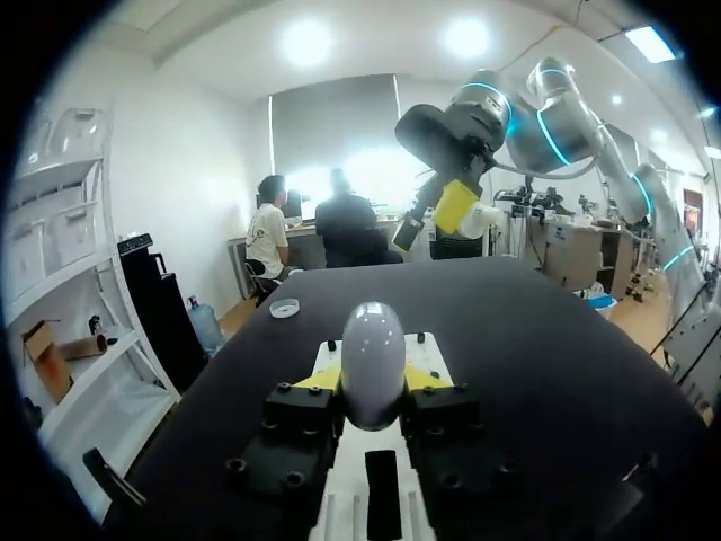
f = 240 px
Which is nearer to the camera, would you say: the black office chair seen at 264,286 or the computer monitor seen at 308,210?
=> The black office chair.
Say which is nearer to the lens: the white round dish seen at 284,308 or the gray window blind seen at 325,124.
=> The white round dish.
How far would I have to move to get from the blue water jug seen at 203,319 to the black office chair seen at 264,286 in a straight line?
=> 53.0 centimeters.
